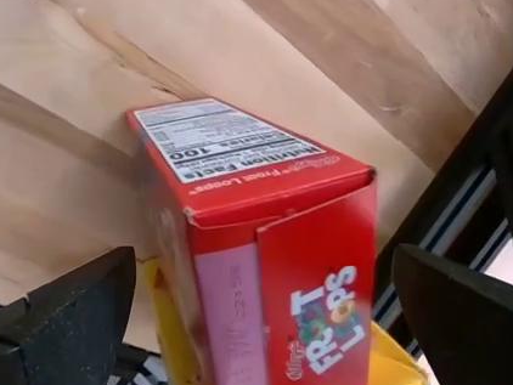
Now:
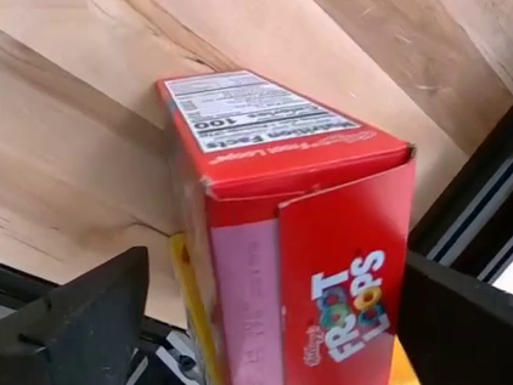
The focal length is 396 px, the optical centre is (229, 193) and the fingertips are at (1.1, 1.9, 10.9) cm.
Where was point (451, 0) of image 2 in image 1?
[408, 27]
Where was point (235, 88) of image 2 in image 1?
[204, 116]
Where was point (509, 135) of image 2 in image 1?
[472, 151]
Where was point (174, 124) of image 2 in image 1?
[148, 154]
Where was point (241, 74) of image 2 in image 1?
[208, 102]
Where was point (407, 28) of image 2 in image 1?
[368, 53]
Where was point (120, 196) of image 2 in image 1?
[94, 224]
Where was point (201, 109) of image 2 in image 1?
[173, 140]
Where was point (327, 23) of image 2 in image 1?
[288, 49]
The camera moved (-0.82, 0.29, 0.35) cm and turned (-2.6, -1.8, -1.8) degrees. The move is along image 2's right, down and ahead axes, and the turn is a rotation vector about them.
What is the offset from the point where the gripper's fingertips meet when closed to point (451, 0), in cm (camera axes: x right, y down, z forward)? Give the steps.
Same point in image 1: (408, 27)
Lens distortion: small, but the shift is too small to rely on once the turn is undone
Estimated depth ~ 19.6 cm
Right of the camera ~ 11.1 cm
Down from the camera ~ -9.7 cm
Offset = (right, down, depth) - fingertips = (11.1, -9.7, 19.6) - (1.1, 1.9, 10.9) = (10.0, -11.6, 8.7) cm
Between the fingers? no
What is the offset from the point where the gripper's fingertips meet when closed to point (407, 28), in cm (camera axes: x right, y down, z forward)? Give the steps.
Same point in image 1: (368, 53)
Lens distortion: small, but the shift is too small to rely on once the turn is undone
Estimated depth ~ 19.5 cm
Right of the camera ~ 8.9 cm
Down from the camera ~ -8.2 cm
Offset = (right, down, depth) - fingertips = (8.9, -8.2, 19.5) - (1.1, 1.9, 10.9) = (7.8, -10.1, 8.6) cm
Between the fingers? no
